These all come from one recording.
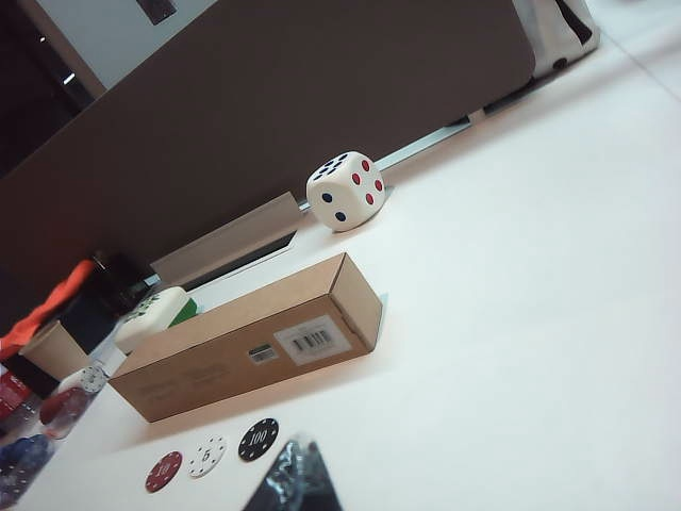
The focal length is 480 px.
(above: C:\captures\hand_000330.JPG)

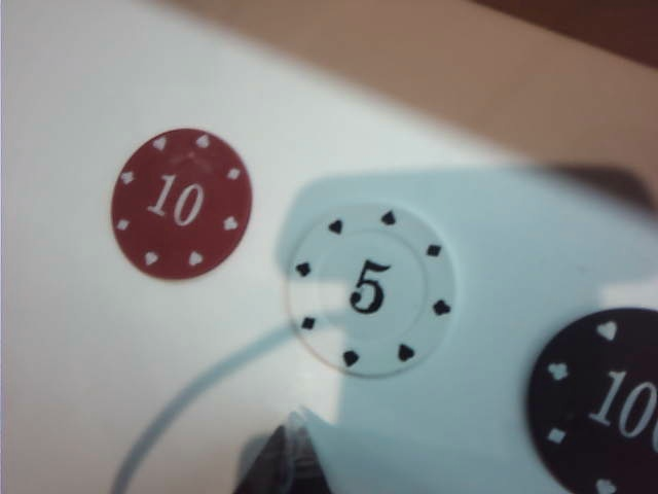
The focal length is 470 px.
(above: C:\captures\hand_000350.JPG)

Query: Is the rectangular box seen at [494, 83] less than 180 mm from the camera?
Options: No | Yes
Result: Yes
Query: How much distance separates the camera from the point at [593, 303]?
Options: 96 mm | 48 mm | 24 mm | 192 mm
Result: 96 mm
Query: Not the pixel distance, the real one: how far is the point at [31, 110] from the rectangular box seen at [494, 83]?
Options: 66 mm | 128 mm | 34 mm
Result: 128 mm
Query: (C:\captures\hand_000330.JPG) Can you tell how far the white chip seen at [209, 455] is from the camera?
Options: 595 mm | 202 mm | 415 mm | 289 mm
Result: 415 mm
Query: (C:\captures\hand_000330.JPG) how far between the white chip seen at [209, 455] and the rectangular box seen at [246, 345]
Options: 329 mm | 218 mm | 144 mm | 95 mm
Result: 95 mm
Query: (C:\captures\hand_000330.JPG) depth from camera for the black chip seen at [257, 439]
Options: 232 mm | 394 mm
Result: 394 mm
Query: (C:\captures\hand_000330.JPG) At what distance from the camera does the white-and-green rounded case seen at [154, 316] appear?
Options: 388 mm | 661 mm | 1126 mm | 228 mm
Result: 661 mm
